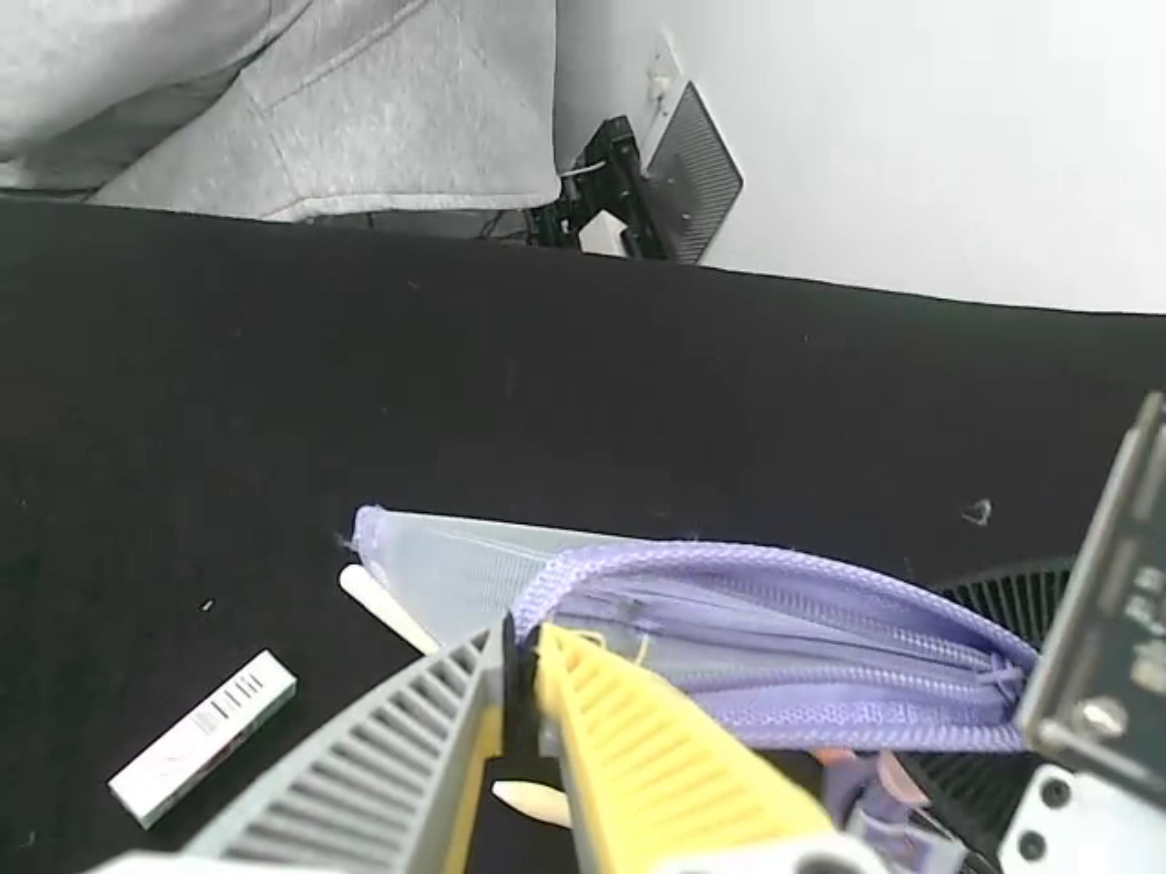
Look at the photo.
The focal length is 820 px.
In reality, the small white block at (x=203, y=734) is 19 mm wide.
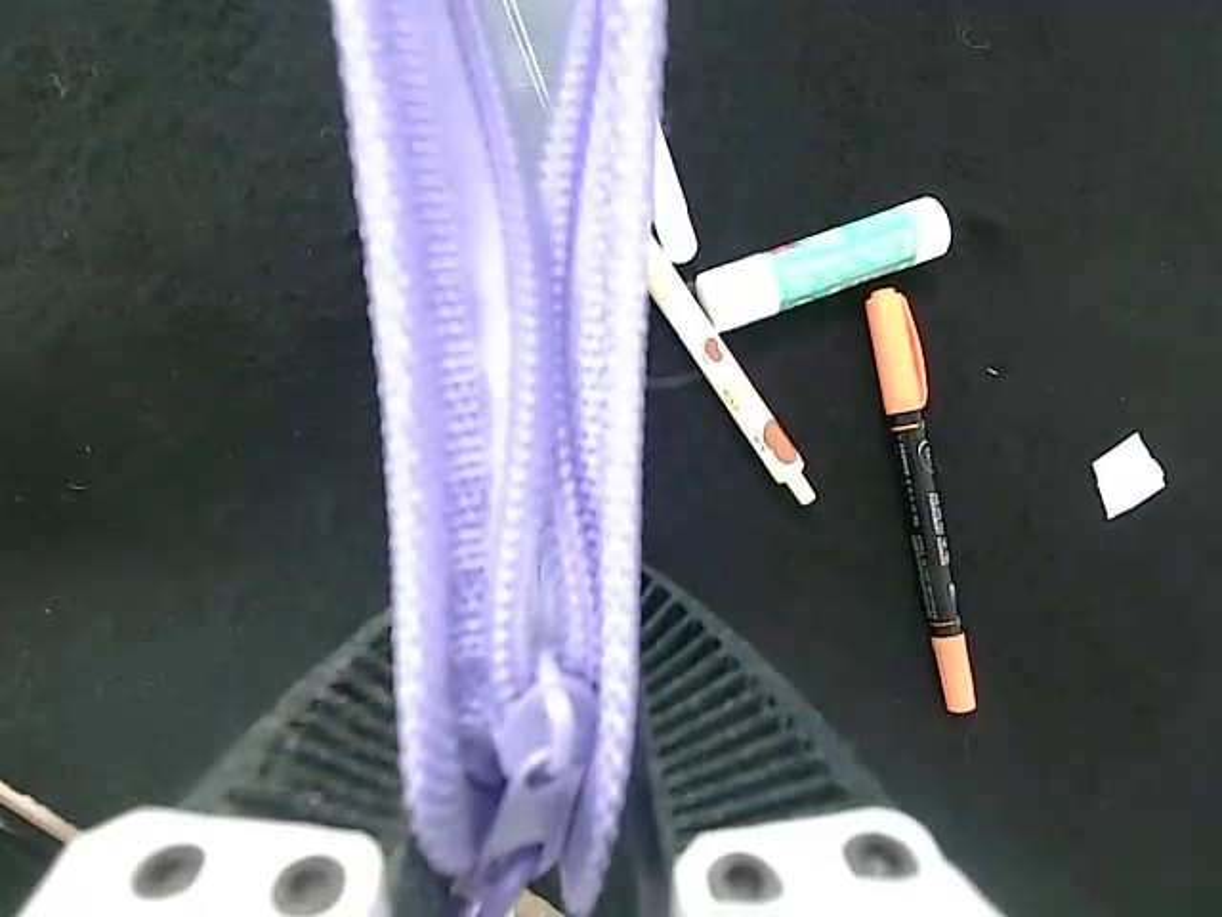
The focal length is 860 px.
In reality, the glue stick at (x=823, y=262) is 19 mm wide.
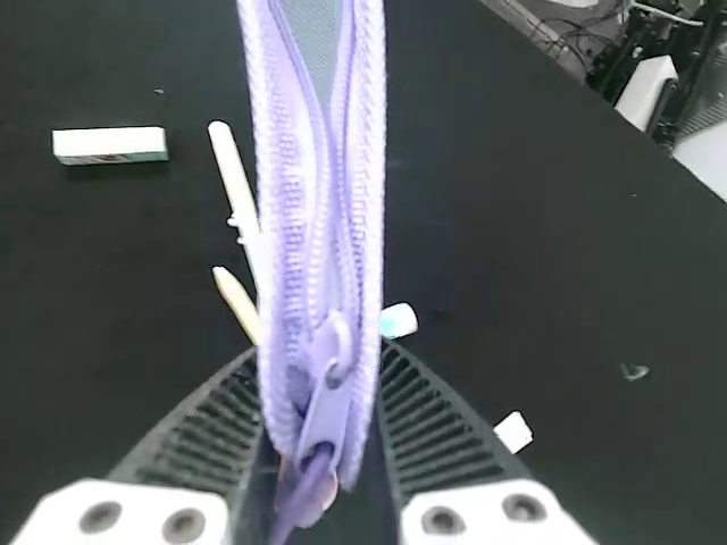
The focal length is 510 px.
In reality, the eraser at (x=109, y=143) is 22 mm wide.
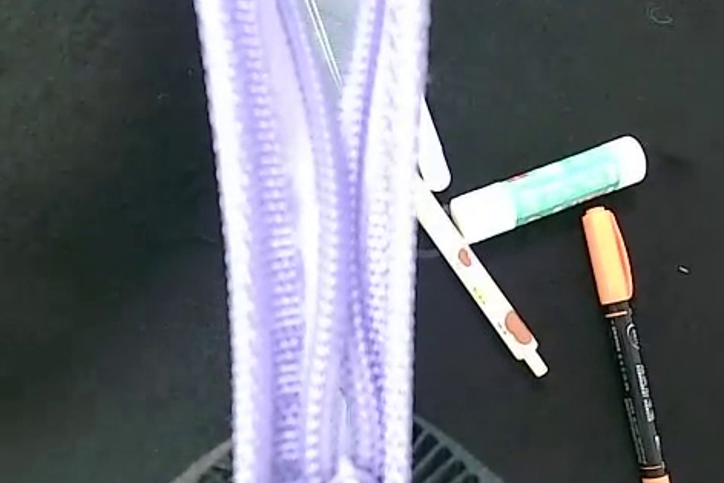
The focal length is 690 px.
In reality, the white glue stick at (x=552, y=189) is 19 mm wide.
